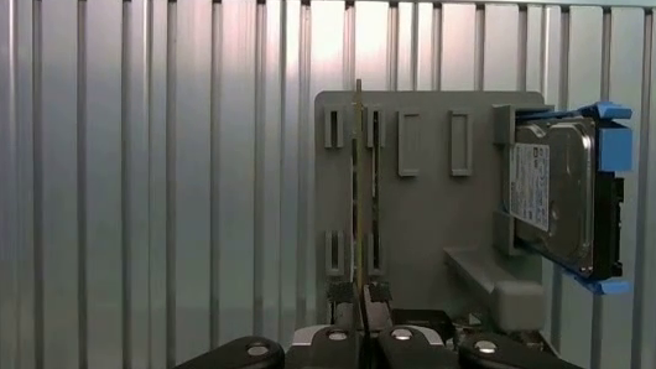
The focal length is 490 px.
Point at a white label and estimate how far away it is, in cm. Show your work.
Location: (530, 160)
Opposite edges: (528, 223), (530, 143)
Span in the image = √((530 - 528)² + (223 - 143)²) = 80 px
Actual span ≈ 6.2 cm
Distance = focal length · actual span / span in the image = 490 · 6.2 / 80 = 38.0 cm
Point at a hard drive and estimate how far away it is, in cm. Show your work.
Location: (565, 202)
Opposite edges: (566, 118), (566, 266)
Span in the image = 266 - 118 = 148 px
Actual span ≈ 10.0 cm
Distance = focal length · actual span / span in the image = 490 · 10.0 / 148 = 33.1 cm
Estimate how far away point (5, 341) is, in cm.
43.8
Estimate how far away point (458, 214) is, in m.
0.440
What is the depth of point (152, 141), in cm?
43.9
